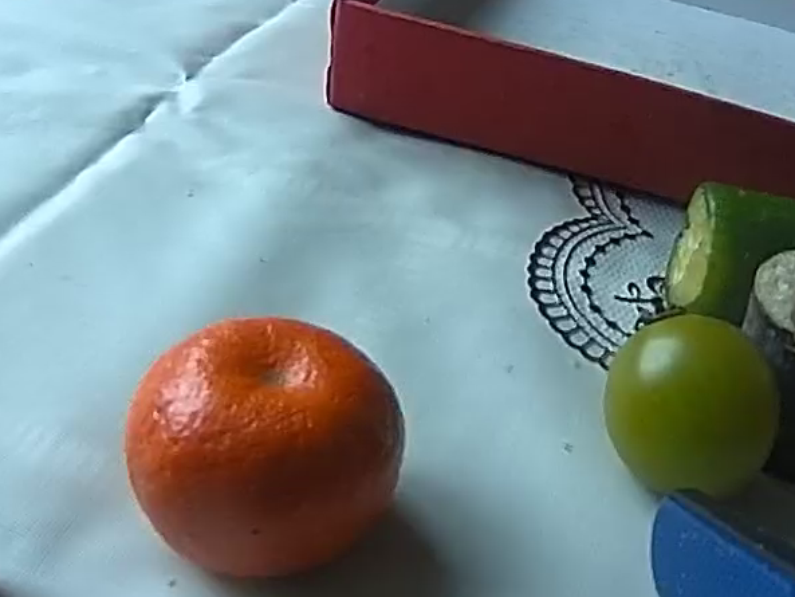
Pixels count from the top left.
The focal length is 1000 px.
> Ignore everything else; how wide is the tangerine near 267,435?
1.7 in
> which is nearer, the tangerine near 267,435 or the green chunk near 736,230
the tangerine
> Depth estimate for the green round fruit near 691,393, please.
6.6 in
